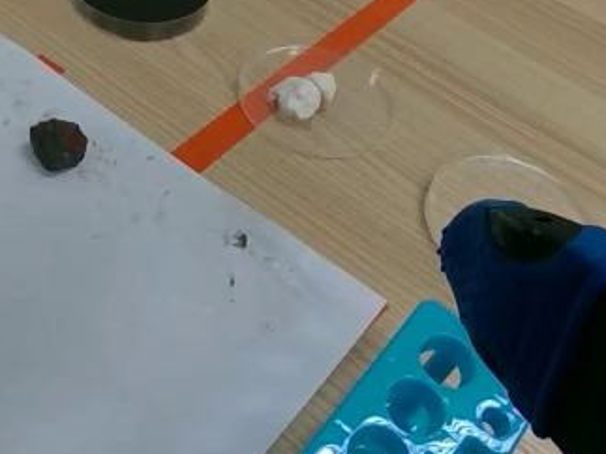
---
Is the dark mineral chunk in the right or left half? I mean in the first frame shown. left
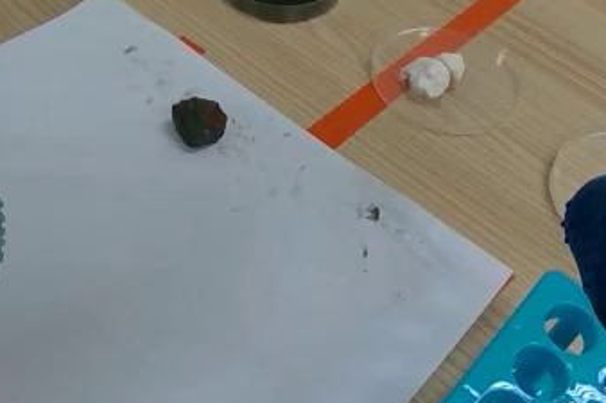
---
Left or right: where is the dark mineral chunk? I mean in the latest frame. left
